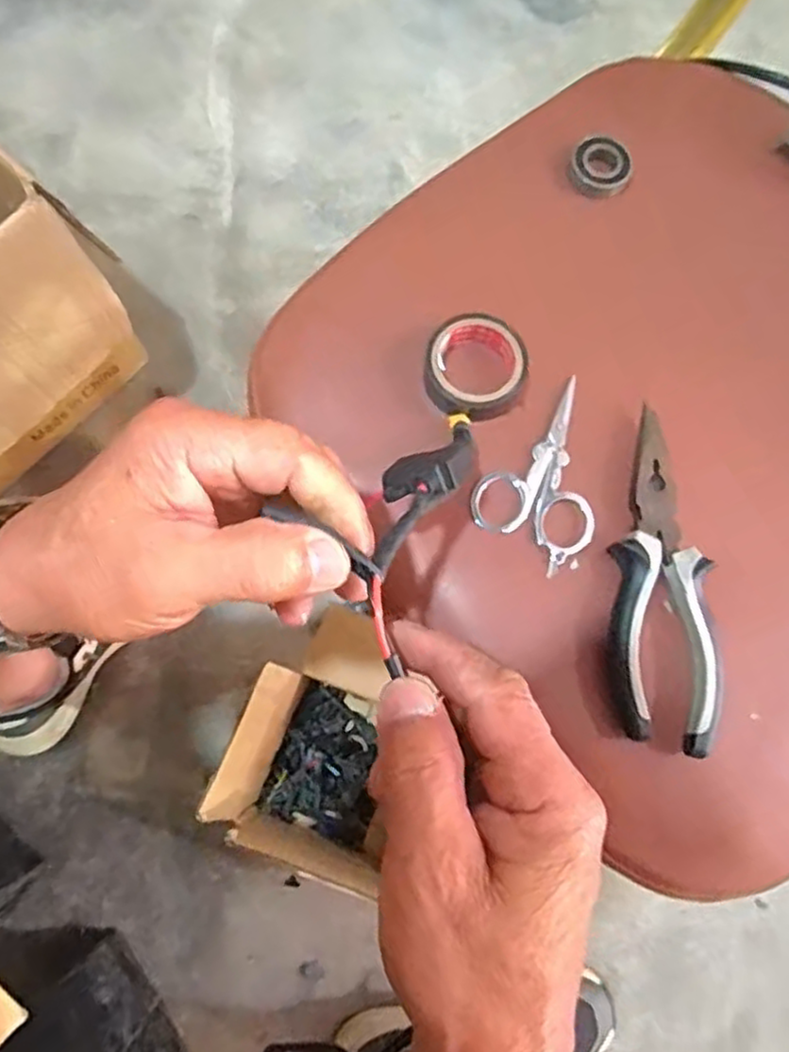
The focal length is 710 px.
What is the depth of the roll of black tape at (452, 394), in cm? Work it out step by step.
Opposite edges: (476, 313), (476, 422)
Actual size across the line of sight ≈ 5.4 cm
Size in the image = 422 − 313 = 109 px
Depth = focal length × actual size ÷ size in the image = 710 × 5.4 ÷ 109 = 35.2 cm
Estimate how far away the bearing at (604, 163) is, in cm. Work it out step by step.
Opposite edges: (568, 166), (632, 166)
Actual size across the line of sight ≈ 3.5 cm
Size in the image = 632 − 568 = 64 px
Depth = focal length × actual size ÷ size in the image = 710 × 3.5 ÷ 64 = 38.8 cm
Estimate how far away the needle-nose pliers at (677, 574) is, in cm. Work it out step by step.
Opposite edges: (646, 405), (646, 741)
Actual size across the line of sight ≈ 15.7 cm
Size in the image = 741 − 405 = 336 px
Depth = focal length × actual size ÷ size in the image = 710 × 15.7 ÷ 336 = 33.2 cm
